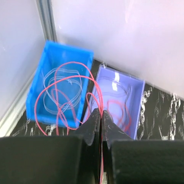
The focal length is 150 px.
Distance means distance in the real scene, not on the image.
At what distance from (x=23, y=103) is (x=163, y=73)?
49.6 centimetres

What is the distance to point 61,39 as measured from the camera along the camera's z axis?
1.920ft

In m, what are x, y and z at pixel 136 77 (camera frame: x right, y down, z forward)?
(0.182, -0.059, 0.603)

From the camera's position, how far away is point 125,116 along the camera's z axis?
0.537 m

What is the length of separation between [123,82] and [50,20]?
1.068 ft

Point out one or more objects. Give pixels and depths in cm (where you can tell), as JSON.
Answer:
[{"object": "purple bin", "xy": [136, 90], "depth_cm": 55.9}, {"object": "blue bin", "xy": [35, 96], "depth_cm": 44.6}, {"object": "thin red cable", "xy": [66, 79]}]

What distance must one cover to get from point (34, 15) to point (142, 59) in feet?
1.175

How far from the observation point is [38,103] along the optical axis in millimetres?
489

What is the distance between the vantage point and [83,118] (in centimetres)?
50.3

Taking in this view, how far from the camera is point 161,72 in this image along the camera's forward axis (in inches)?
20.22

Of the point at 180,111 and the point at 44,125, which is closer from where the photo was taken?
the point at 44,125

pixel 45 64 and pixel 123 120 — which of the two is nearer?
pixel 45 64

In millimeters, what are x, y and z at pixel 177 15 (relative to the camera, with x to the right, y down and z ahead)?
(191, -172, 319)

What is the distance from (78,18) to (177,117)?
0.513 meters

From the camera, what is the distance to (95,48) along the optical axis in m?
0.547

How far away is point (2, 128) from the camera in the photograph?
48.2cm

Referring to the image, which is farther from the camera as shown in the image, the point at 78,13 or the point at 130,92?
the point at 130,92

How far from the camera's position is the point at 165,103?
583 millimetres
